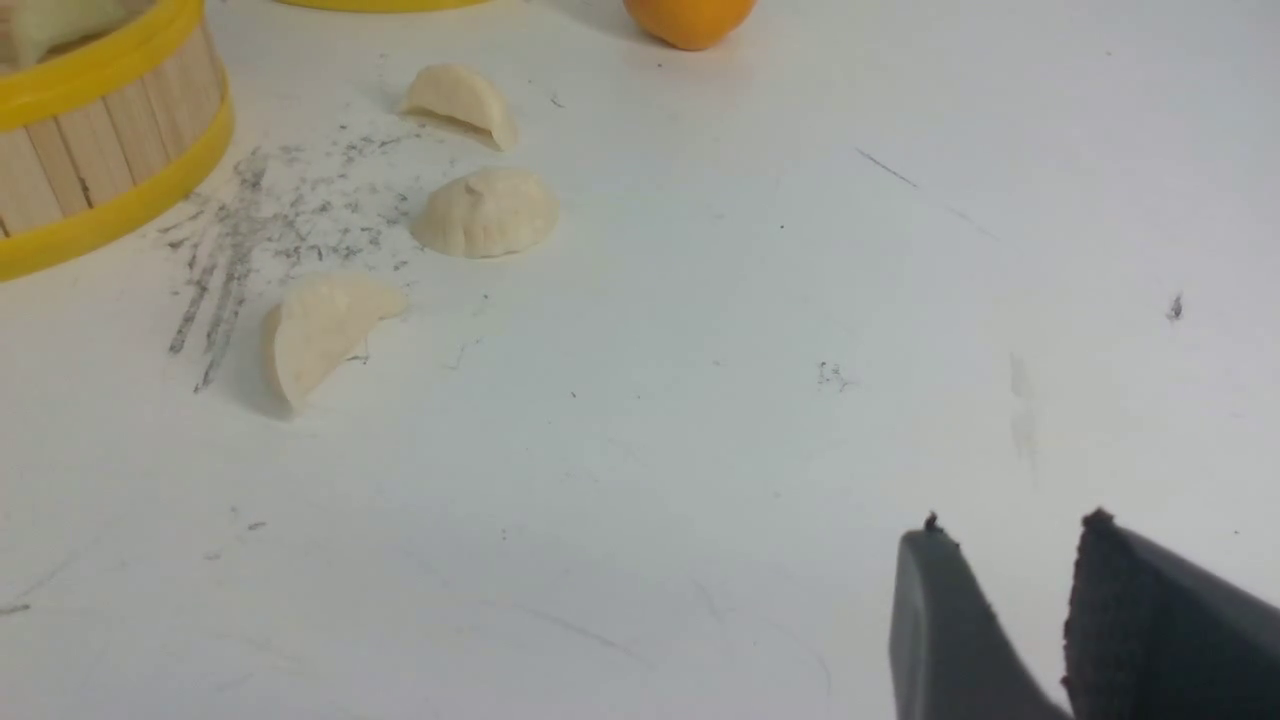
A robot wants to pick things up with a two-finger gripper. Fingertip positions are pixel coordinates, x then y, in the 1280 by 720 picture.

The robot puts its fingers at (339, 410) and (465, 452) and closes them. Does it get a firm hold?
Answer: No

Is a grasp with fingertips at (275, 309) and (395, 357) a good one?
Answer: Yes

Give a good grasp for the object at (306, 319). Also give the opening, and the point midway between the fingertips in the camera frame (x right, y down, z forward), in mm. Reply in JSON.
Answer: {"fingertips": [[254, 312], [392, 367]], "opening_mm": 56, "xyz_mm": [-112, -12, 303]}

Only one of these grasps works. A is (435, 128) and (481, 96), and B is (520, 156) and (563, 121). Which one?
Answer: A

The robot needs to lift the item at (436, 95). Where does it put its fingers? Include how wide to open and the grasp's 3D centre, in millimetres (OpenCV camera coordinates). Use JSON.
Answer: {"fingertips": [[393, 132], [514, 91]], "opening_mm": 67, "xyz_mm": [-94, -123, 421]}

